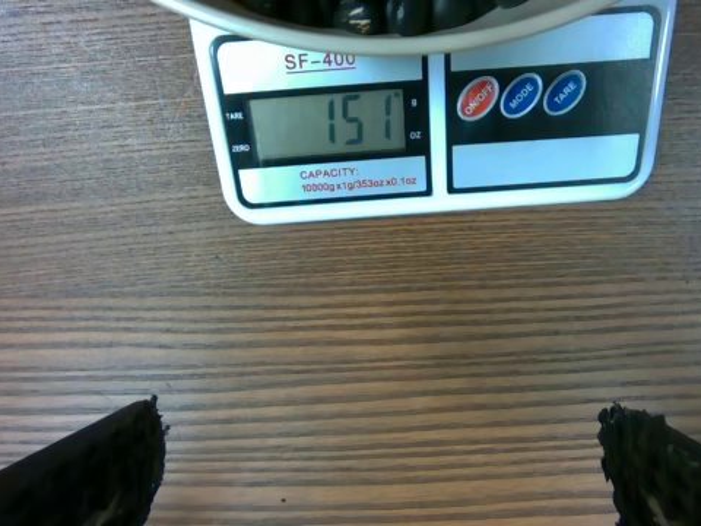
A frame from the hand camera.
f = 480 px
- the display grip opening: 0.7 inches
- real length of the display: 2.0 inches
